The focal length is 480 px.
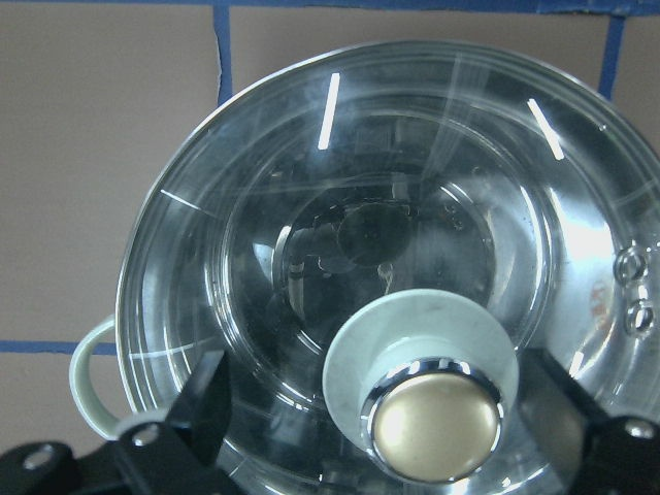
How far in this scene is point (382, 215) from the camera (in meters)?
0.295

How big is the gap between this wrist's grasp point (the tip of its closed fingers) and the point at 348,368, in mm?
9

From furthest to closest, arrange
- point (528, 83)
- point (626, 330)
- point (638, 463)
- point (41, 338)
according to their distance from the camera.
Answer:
point (41, 338) > point (626, 330) > point (528, 83) > point (638, 463)

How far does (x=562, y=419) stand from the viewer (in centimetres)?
11.5

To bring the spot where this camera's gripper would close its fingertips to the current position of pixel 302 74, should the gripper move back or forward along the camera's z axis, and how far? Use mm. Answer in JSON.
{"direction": "forward", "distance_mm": 23}

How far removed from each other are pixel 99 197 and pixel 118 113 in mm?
57

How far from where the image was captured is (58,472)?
0.090 m

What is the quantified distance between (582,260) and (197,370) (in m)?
0.187

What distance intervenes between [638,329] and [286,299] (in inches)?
7.44

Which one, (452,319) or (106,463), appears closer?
(106,463)

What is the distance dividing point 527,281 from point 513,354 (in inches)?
4.69

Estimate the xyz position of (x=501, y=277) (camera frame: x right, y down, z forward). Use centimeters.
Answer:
(9.7, 1.9, 28.6)

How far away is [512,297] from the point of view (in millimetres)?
281

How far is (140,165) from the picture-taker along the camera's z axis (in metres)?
0.316

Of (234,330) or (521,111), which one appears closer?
(521,111)

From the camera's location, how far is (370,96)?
0.648 feet

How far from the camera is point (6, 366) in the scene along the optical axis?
0.356m

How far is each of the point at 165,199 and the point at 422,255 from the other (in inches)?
6.56

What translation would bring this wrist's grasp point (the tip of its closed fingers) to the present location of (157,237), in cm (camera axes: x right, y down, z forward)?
(-8.5, -4.2, 3.6)

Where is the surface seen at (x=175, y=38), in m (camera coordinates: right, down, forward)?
(-0.099, -0.127, 0.295)

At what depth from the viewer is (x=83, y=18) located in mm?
292

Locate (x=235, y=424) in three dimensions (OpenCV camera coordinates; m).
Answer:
(-0.054, 0.094, 0.255)

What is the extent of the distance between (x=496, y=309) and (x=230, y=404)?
19.3cm

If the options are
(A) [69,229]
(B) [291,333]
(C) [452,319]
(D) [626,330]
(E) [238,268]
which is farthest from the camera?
(A) [69,229]

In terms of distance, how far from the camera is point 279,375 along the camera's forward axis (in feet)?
0.982

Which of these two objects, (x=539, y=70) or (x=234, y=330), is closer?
(x=539, y=70)

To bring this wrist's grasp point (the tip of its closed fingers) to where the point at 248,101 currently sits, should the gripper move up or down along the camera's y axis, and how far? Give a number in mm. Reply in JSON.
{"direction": "up", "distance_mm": 93}
